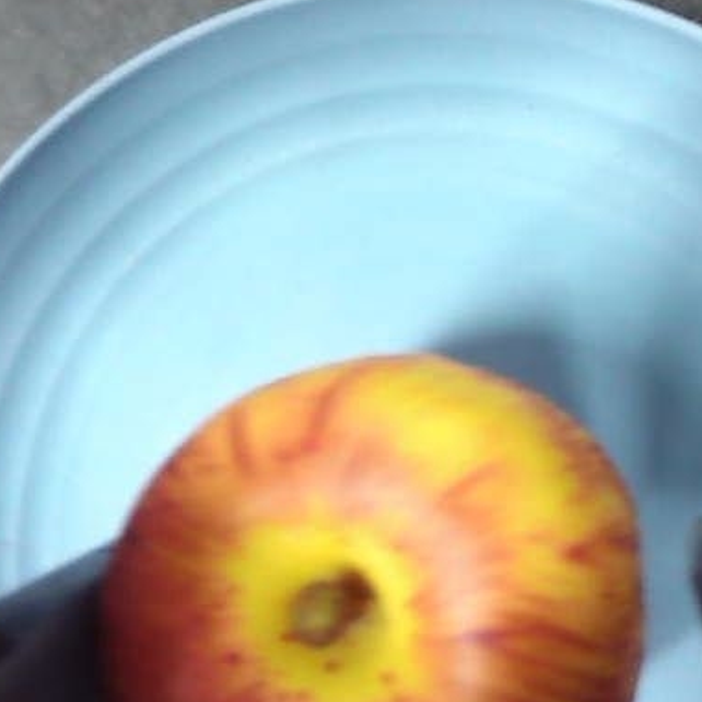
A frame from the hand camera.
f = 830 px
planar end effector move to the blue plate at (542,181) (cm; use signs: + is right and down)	2.0, -5.2
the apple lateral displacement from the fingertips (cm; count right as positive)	-0.6
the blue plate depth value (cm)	15.1
